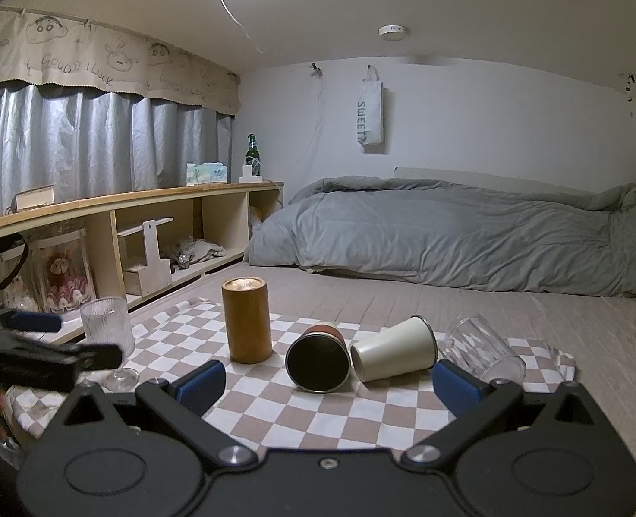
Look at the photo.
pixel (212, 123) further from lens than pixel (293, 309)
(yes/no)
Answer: Yes
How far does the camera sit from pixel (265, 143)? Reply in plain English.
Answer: The photo places pixel (265, 143) at a depth of 1.635 m.
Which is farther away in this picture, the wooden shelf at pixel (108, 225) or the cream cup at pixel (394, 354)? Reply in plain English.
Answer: As for the wooden shelf at pixel (108, 225) and the cream cup at pixel (394, 354), the farther away is the wooden shelf.
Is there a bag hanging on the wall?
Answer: Yes, a pale bag is hanging on the back wall.
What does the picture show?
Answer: A gripper faces several cups and glasses on a checkered cloth in a bedroom, with a shelf, curtains and bedding behind them.
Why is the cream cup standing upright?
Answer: It isn't; it's lying on its side.
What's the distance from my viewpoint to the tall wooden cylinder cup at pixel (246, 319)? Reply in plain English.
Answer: In this image, the depth of the tall wooden cylinder cup at pixel (246, 319) is roughly 0.461 m.
